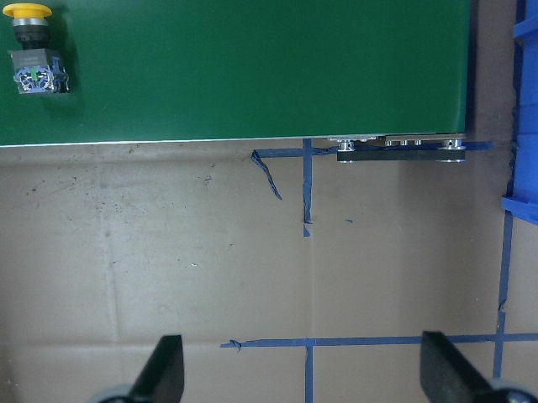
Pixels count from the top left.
Input: Based on the wrist camera, what up or down move of the end effector aligns it with the yellow-capped button in centimetres?
Output: 20.9 centimetres up.
Input: What distance along the pointing axis separates the jaws from the yellow-capped button in centimetres?
Output: Roughly 22.3 centimetres.
Input: Determine the left-right offset of the yellow-capped button from the fingertips. In centimetres, please.
Output: 22.8 centimetres to the left.
